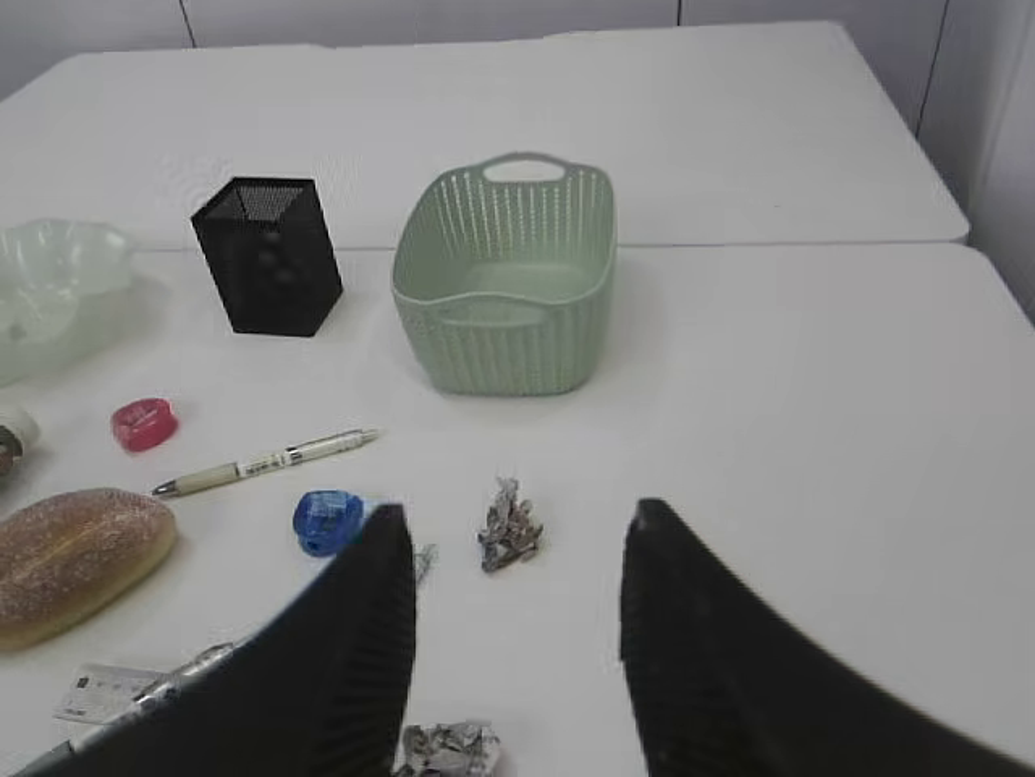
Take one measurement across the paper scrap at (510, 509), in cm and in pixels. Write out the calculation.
Real size ≈ 4.8 cm
Edges: (510, 479), (510, 564)
Apparent size = 564 - 479 = 85 px
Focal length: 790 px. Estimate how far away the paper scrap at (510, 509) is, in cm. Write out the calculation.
Distance = focal length · real size / apparent size = 790 · 4.8 / 85 = 44.6 cm
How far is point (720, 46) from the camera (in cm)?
108.6
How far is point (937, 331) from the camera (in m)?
0.589
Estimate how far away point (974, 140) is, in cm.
86.9
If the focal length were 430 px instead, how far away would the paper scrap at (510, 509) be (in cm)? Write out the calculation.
Distance = focal length · real size / apparent size = 430 · 4.8 / 85 = 24.3 cm
